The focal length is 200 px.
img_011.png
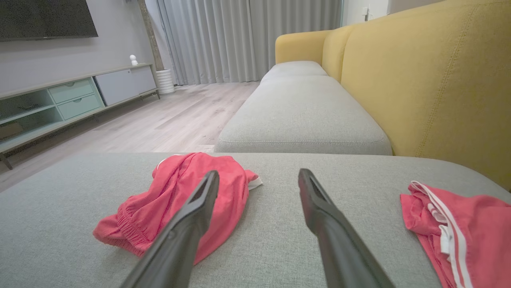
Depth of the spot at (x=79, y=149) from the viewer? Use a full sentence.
The z-distance from the camera to the spot at (x=79, y=149) is 154.9 centimetres.
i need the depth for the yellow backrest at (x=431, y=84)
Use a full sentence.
From the viewpoint of this photo, the yellow backrest at (x=431, y=84) is 44.8 centimetres away.
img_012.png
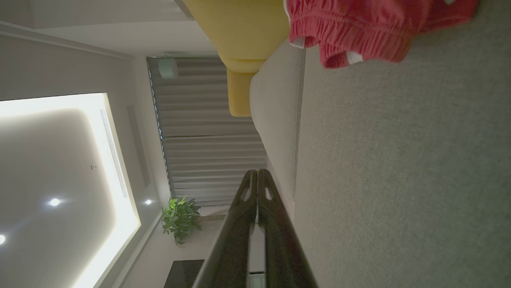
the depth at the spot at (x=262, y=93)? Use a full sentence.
The z-distance from the camera to the spot at (x=262, y=93) is 110.6 centimetres.
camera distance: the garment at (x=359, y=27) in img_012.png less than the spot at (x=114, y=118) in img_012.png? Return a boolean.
True
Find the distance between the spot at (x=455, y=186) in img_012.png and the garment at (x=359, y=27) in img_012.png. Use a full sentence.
Measured point to point, the spot at (x=455, y=186) in img_012.png and the garment at (x=359, y=27) in img_012.png are 10.6 centimetres apart.
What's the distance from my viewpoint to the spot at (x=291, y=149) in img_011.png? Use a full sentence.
The range from the camera to the spot at (x=291, y=149) in img_011.png is 58.8 centimetres.
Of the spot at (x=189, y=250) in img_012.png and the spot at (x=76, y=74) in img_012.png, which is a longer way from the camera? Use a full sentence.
In terms of distance to the camera, between the spot at (x=189, y=250) in img_012.png and the spot at (x=76, y=74) in img_012.png the larger belongs to the spot at (x=189, y=250) in img_012.png.
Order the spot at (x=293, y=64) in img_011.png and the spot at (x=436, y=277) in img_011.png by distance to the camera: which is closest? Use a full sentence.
The spot at (x=293, y=64) in img_011.png and the spot at (x=436, y=277) in img_011.png differ in depth, and the closer of them is the spot at (x=436, y=277) in img_011.png.
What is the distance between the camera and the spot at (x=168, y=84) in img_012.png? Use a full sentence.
The spot at (x=168, y=84) in img_012.png has a depth from the camera of 341.6 centimetres.
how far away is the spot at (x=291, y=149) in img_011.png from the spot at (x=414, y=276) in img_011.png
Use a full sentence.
The spot at (x=414, y=276) in img_011.png and the spot at (x=291, y=149) in img_011.png are 42.5 centimetres apart.
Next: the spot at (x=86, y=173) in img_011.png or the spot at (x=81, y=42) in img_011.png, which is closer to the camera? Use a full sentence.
Weighing the spot at (x=86, y=173) in img_011.png against the spot at (x=81, y=42) in img_011.png for camera distance, the nearer is the spot at (x=86, y=173) in img_011.png.
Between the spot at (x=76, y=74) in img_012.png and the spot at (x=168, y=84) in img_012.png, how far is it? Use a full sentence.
The spot at (x=168, y=84) in img_012.png and the spot at (x=76, y=74) in img_012.png are 139.8 centimetres apart.
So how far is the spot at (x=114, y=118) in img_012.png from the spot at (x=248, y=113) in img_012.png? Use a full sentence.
The actual distance between the spot at (x=114, y=118) in img_012.png and the spot at (x=248, y=113) in img_012.png is close to 195.1 centimetres.
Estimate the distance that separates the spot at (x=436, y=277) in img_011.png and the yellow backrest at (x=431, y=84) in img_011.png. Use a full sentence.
As the crow flies, the spot at (x=436, y=277) in img_011.png to the yellow backrest at (x=431, y=84) in img_011.png is 45.5 centimetres.
